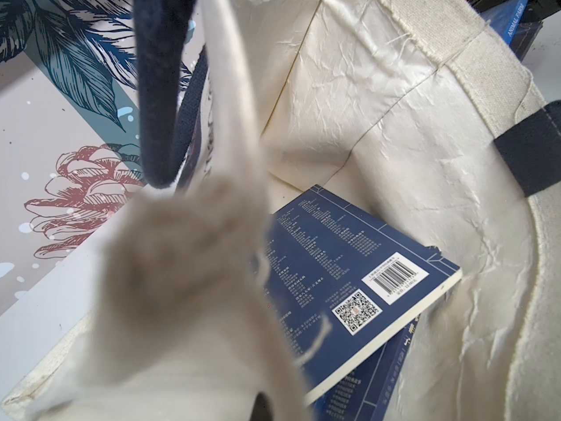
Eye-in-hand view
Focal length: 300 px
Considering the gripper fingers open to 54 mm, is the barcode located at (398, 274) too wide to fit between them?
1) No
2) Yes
1)
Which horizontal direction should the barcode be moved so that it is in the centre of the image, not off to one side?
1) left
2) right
1)
